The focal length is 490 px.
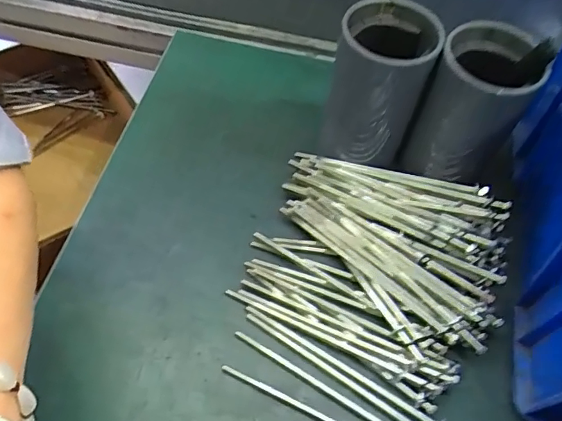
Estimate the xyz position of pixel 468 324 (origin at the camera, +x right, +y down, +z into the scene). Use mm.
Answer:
(135, 82, 358)

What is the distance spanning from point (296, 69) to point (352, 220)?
19.9cm

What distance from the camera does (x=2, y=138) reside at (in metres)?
0.284

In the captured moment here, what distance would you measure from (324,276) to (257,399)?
0.339 ft

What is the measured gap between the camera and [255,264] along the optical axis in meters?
0.387

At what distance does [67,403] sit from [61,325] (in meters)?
0.054

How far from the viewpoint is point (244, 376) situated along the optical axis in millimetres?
346

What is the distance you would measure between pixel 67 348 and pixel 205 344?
3.72 inches

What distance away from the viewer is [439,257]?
15.15 inches

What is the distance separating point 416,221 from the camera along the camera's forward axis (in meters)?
0.400

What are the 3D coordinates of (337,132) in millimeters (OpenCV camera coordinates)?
(50, -70, 441)

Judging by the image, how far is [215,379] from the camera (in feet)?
1.127

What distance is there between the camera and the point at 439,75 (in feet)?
1.186

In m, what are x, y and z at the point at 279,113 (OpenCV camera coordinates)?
(-0.002, -0.095, 0.485)

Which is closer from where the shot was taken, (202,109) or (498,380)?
(498,380)

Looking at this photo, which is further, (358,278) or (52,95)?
(52,95)

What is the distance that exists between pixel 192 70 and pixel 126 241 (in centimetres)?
19.8

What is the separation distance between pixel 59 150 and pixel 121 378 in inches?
20.47

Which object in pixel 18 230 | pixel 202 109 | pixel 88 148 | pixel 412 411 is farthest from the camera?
pixel 88 148

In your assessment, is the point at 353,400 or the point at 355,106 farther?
the point at 355,106

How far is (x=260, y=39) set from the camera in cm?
55.9

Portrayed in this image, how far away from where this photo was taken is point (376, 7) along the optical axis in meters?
0.381

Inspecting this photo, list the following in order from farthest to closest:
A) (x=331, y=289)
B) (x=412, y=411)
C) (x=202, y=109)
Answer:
(x=202, y=109), (x=331, y=289), (x=412, y=411)
